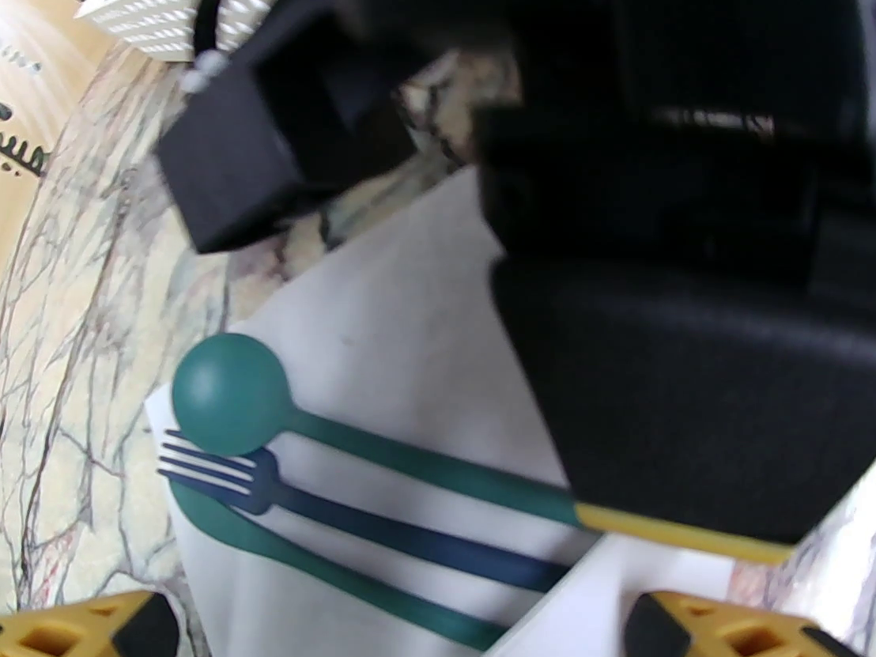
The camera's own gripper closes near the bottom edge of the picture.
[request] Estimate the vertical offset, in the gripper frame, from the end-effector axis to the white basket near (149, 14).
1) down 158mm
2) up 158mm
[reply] 2
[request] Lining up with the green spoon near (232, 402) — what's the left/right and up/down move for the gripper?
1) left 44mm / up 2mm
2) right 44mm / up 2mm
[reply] 1
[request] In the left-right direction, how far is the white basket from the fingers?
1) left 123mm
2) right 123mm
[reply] 1
